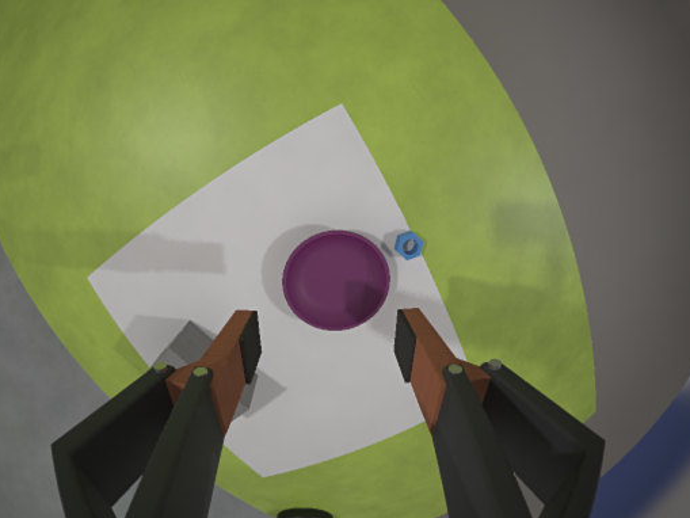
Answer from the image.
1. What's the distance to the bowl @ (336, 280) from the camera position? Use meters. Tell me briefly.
The range from the camera to the bowl @ (336, 280) is 0.238 m.
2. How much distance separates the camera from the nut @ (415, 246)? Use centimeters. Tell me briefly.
In camera coordinates, the nut @ (415, 246) has a depth of 23.6 cm.
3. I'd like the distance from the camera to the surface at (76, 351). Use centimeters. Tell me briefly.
Seen from the camera, the surface at (76, 351) lies at a depth of 24.3 cm.
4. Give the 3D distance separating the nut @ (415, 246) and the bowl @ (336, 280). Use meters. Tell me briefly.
Between the nut @ (415, 246) and the bowl @ (336, 280), the distance is 0.068 m.
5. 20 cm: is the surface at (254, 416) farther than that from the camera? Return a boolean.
true
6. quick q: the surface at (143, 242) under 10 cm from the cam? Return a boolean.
false
